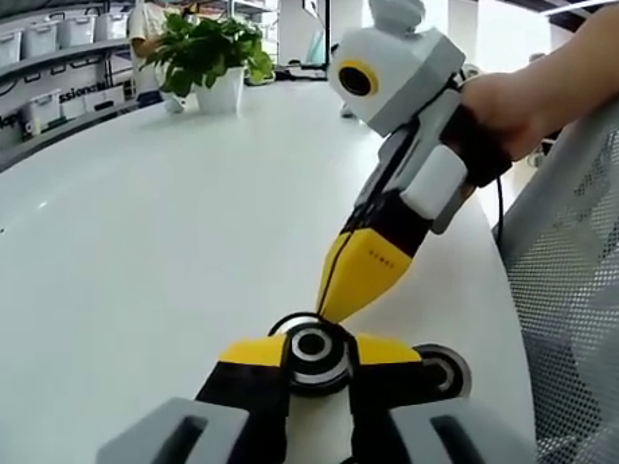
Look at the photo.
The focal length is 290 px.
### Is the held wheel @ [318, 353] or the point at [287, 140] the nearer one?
The held wheel @ [318, 353].

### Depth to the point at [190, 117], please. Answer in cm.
71.2 cm.

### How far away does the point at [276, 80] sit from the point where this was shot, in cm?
165.1 cm.

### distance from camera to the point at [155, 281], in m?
0.191 m.

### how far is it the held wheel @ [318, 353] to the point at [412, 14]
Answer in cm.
19.2 cm.

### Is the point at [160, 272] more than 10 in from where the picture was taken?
No.

